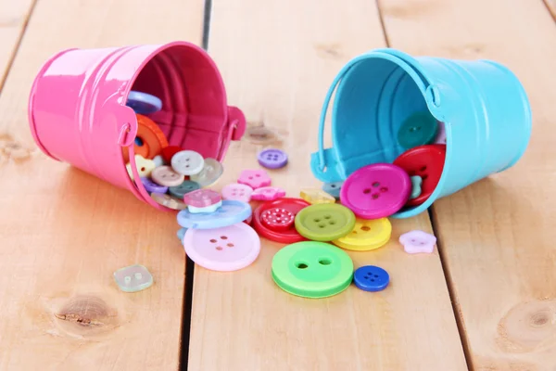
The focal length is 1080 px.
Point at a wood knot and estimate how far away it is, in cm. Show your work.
Location: (86, 316)
Endpoints: (54, 315), (117, 316)
Span in the image = sqrt((117 - 54)**2 + (316 - 315)**2) = 63 px
True span ~ 1.9 cm
Depth = focal length * true span / span in the image = 1080 * 1.9 / 63 = 32.6 cm
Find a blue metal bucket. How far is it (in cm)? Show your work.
Location: (423, 88)
Endpoints: (322, 118), (529, 116)
Span in the image = sqrt((529 - 322)**2 + (118 - 116)**2) = 207 px
True span ~ 7.1 cm
Depth = focal length * true span / span in the image = 1080 * 7.1 / 207 = 37.0 cm
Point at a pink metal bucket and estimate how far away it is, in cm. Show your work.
Location: (107, 120)
Endpoints: (29, 112), (238, 108)
Span in the image = sqrt((238 - 29)**2 + (112 - 108)**2) = 209 px
True span ~ 7.3 cm
Depth = focal length * true span / span in the image = 1080 * 7.3 / 209 = 37.7 cm
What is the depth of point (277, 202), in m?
0.375
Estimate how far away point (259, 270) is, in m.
0.345
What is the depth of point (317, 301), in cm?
33.3
